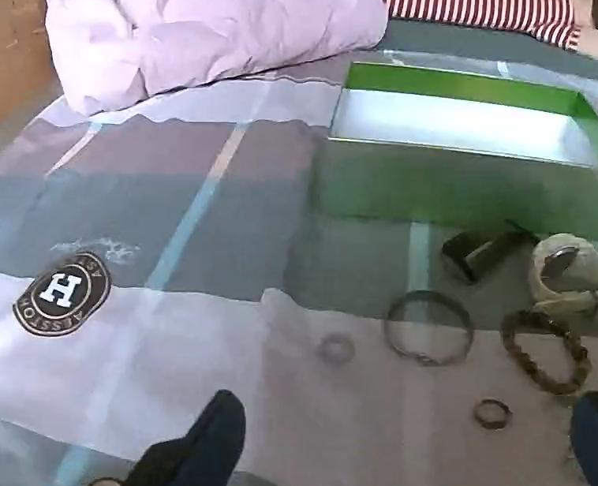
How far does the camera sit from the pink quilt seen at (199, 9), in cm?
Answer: 63.1 cm
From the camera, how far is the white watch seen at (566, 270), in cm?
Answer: 34.6 cm
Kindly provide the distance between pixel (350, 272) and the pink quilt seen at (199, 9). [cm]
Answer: 48.8 cm
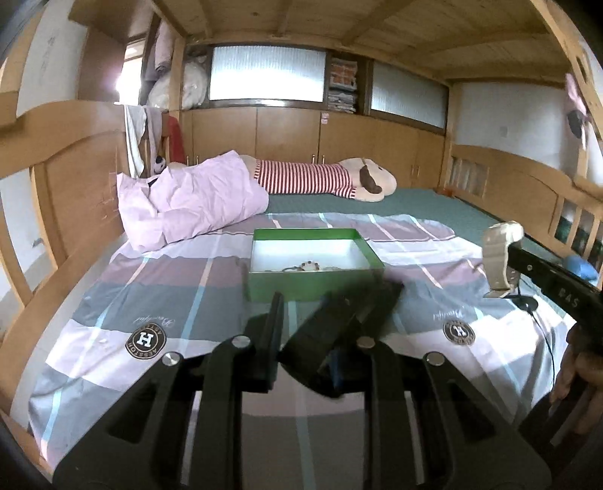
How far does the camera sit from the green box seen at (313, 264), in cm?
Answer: 58.2 cm
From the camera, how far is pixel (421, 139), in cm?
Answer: 143.1 cm
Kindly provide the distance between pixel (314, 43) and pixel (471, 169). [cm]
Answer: 134.9 cm
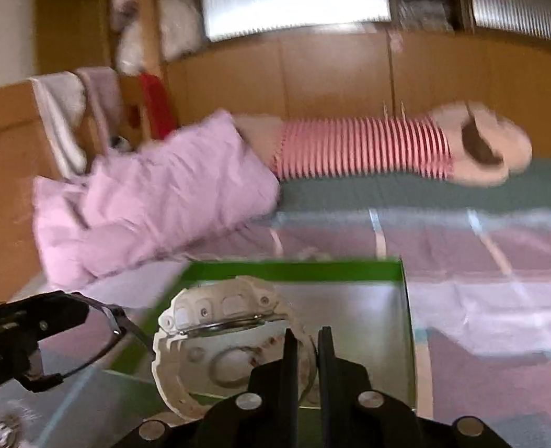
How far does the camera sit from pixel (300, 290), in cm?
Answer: 39.4 cm
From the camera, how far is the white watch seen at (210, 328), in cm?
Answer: 10.8 cm
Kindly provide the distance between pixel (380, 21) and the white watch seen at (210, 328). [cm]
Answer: 125.6 cm
